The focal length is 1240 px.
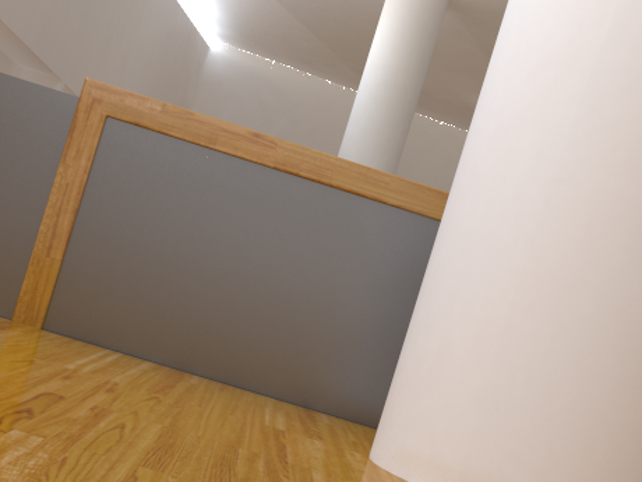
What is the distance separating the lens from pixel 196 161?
2.05 m

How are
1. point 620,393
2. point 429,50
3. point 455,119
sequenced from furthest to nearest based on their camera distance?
point 455,119 → point 429,50 → point 620,393

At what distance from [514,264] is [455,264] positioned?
0.09m

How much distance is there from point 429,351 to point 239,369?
1.99 feet

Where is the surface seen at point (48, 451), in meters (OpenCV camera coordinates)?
(-0.21, 0.16, 0.96)

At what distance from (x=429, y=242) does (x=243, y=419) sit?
0.59 meters

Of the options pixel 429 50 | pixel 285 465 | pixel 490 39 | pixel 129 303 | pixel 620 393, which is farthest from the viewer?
pixel 490 39

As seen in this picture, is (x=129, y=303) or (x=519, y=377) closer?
(x=519, y=377)

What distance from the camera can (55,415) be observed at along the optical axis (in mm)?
1156

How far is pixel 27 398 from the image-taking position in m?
1.21

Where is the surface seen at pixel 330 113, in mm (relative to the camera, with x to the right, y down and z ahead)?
(99, -1317, 13019)

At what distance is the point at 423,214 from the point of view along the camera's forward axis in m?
2.05

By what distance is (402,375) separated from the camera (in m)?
1.54

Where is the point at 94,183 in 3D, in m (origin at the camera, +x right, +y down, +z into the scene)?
(-0.37, -0.09, 2.04)

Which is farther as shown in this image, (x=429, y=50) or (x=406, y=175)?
(x=406, y=175)

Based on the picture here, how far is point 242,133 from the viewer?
6.70ft

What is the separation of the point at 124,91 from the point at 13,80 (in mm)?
179

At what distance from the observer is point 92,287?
2.03 m

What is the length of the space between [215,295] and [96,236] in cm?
21

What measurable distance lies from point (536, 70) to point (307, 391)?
2.53ft

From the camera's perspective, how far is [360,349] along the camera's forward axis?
80.5 inches

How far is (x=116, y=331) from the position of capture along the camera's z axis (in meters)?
2.03

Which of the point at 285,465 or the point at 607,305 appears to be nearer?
the point at 285,465
